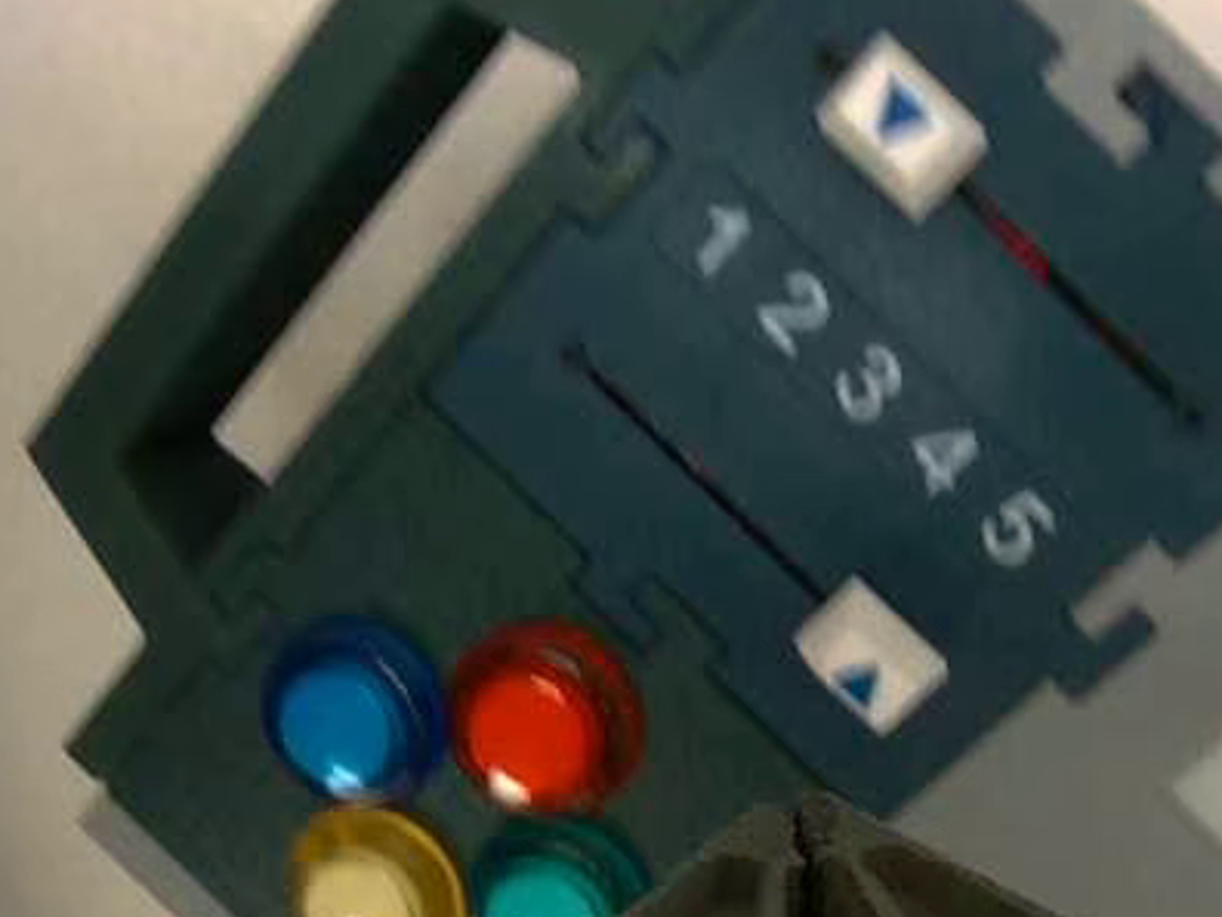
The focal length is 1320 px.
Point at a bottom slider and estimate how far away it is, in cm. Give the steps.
Position in the image: (871, 656)
Opposite edges: (821, 608), (917, 704)
Size in the image = √((917 − 821)² + (704 − 608)²) = 136 px
Physical size ≈ 2.0 cm
Depth = focal length × physical size / size in the image = 1320 × 2.0 / 136 = 19.4 cm
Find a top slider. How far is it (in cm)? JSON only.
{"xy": [896, 128], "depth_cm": 16.5}
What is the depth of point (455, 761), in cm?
21.6
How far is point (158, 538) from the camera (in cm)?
21.9
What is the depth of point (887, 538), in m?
0.20
